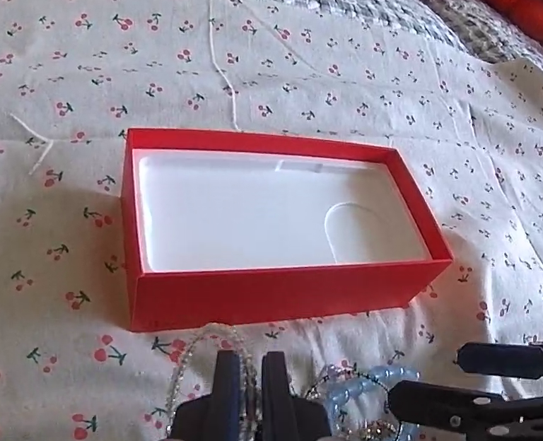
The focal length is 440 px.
How far does the spot at (339, 256) lie from the point of view of this shot?
A) 12.6 cm
B) 24.3 cm
B)
What distance is the spot at (284, 18) from the camera at?
A) 41.5 cm
B) 21.0 cm
A)
how far away is the spot at (119, 78) from the spot at (389, 418)
A) 29.4 cm
B) 59.2 cm
A)
camera to the spot at (119, 78) distance pls
A) 17.4 cm
B) 29.7 cm
B)
